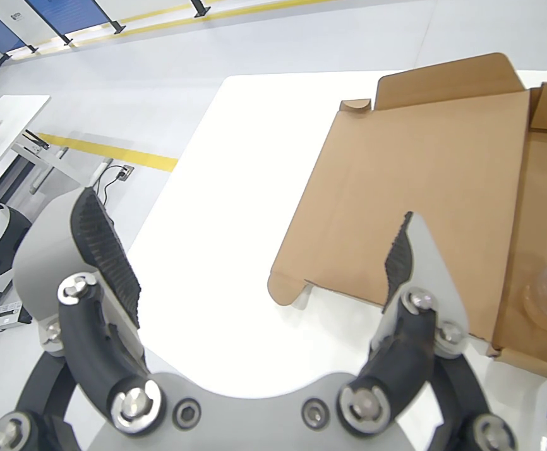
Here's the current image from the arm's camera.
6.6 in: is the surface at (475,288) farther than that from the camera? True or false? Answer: true
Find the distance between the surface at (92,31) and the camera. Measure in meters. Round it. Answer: It's about 3.65 m away.
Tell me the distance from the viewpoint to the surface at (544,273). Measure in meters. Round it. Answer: I'd estimate 0.30 m.
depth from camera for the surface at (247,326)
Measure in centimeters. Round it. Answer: Its depth is about 45 cm.
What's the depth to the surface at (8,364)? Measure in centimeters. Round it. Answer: Depth: 160 cm.
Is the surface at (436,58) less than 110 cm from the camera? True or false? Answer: false
